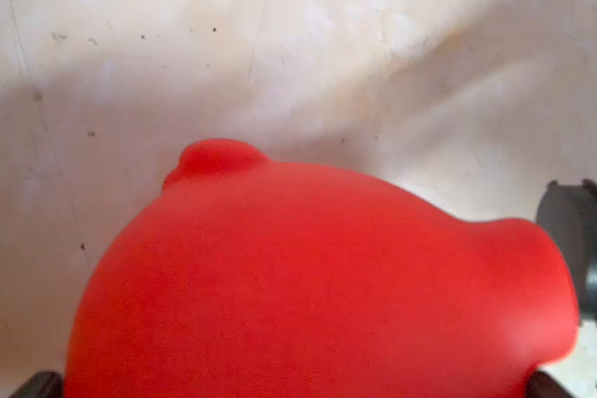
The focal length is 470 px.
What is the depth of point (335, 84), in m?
0.19
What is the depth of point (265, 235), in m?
0.09
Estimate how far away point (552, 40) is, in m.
0.23
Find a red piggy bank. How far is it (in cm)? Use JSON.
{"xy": [314, 335], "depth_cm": 7.4}
